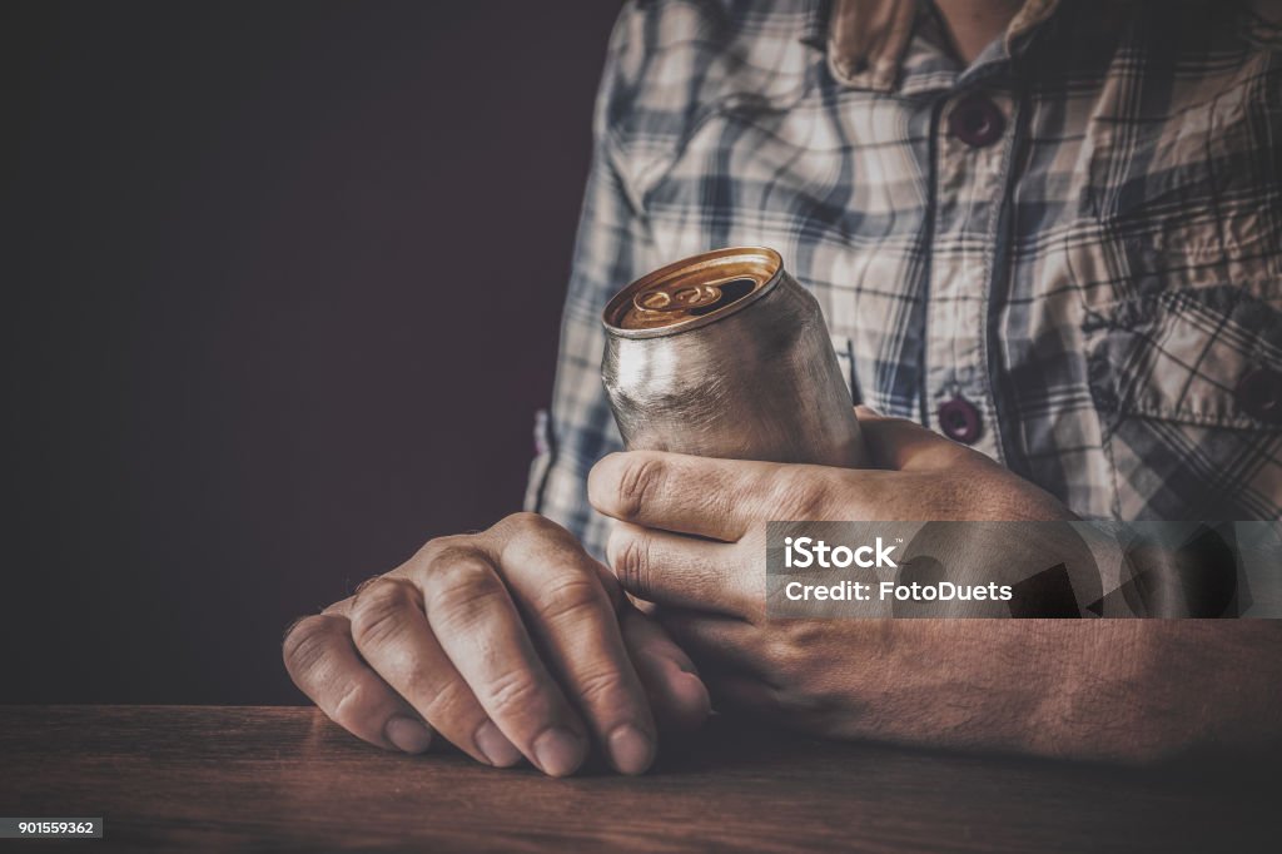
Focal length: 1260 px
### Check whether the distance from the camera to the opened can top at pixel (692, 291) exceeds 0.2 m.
Yes

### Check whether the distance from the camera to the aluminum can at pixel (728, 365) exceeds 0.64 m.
No

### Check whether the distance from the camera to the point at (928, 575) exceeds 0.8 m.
No

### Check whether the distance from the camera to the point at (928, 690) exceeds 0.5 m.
No

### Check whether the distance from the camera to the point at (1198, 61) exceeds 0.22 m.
Yes

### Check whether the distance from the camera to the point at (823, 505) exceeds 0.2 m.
Yes

